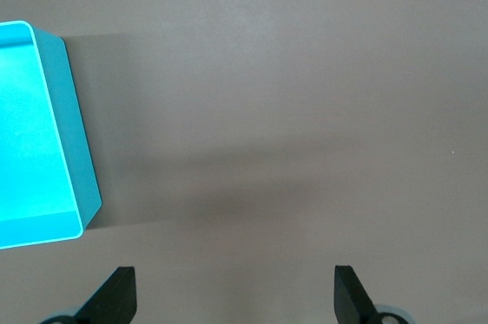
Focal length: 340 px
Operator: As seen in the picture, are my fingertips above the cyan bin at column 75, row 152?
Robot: No
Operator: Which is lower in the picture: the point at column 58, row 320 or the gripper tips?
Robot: The point at column 58, row 320
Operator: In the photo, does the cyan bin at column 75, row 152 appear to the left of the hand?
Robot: Yes
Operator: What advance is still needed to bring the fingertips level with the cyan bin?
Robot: Roughly 35.0 centimetres
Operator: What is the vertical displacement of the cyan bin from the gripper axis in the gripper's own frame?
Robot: Up by 2.2 centimetres
